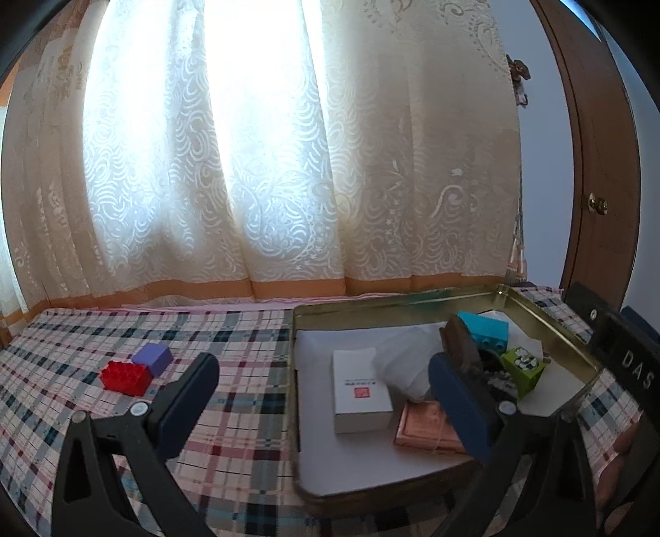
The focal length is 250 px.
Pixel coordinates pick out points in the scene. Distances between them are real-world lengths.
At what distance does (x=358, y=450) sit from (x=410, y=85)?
409 millimetres

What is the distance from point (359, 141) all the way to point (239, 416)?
34.2 cm

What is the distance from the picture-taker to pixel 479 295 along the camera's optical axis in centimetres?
28.3

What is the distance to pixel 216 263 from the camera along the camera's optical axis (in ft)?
1.154

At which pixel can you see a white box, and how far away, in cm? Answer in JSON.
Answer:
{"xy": [361, 390], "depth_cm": 17.5}

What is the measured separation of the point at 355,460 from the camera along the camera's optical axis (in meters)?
0.143

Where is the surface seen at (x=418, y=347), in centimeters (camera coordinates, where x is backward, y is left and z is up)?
(-19.8, -8.0, -5.4)

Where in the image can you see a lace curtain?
(247, 165)

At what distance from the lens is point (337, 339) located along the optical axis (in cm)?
26.7

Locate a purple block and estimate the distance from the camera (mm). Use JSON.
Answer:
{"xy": [153, 358], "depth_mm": 225}

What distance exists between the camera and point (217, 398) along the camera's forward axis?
205 mm

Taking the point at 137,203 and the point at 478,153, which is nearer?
the point at 478,153

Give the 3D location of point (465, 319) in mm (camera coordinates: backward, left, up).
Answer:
(-239, -154, -39)

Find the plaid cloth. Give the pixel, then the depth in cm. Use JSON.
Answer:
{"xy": [231, 413], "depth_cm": 19.1}

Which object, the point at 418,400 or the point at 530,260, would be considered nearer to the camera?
the point at 418,400

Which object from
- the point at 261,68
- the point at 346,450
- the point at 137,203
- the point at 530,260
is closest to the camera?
the point at 346,450

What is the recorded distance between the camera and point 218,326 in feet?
1.059

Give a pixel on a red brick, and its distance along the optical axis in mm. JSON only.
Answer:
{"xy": [123, 378], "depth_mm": 189}

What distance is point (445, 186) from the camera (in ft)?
1.021

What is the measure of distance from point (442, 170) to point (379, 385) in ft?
0.960

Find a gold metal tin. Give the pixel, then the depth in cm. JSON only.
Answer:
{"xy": [395, 299], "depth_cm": 27.6}

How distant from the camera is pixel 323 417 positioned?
18.1 cm

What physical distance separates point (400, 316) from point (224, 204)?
0.884ft
